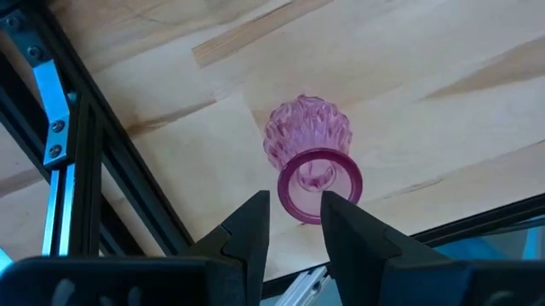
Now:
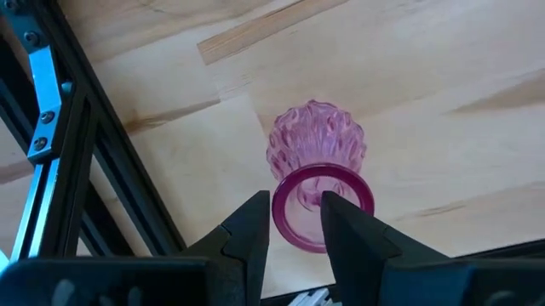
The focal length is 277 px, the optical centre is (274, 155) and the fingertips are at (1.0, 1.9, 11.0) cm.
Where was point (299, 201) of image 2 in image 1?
[299, 183]
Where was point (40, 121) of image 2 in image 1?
[51, 130]
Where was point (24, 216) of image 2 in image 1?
[48, 221]
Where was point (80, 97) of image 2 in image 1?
[85, 106]
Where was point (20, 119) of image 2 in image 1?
[25, 129]
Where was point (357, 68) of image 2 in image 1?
[341, 62]
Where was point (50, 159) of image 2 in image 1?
[66, 165]
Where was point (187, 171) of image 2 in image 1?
[189, 169]
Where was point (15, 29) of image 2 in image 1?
[18, 44]
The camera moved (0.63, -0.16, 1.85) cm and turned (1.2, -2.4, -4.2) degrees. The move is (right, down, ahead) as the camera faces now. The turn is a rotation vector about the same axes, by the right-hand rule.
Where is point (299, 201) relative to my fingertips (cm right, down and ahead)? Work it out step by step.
In image 1: (299, 183)
Lens distortion: small, but there's too little parallax to triangulate reliably
Depth by eye: about 12.3 cm
Right of the camera = (x - centre x) * depth / focal length = (299 - 274) * 12.3 / 277 = 1.1 cm
Down from the camera = (y - centre y) * depth / focal length = (201 - 155) * 12.3 / 277 = 2.0 cm
From the fingertips = (right, down, depth) - fingertips = (1.1, 2.0, 12.3) - (1.0, 1.9, 11.0) = (0.1, 0.1, 1.3) cm
Between the fingers? maybe
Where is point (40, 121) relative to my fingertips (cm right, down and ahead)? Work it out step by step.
In image 1: (51, 130)
Lens distortion: small
With the camera's turn undone = (51, 130) rotated by (-1.2, 2.4, 4.2) degrees = (72, 121)
Shift in x = 72 - 40 = 32 px
Pixels from centre = 72 - 274 = -202 px
Depth = (focal length * move right - pixels from centre * move ahead) / shift = (277 * 0.63 - (-202) * 1.85) / 32 = (174.51 - (-373.7)) / 32 = 548.21 / 32 = 17.1 cm
Right of the camera: about -14.6 cm
Down from the camera: about -2.1 cm
From the fingertips = (right, down, depth) - fingertips = (-14.6, -2.1, 17.1) - (1.0, 1.9, 11.0) = (-15.6, -4.0, 6.1) cm
Between the fingers? no
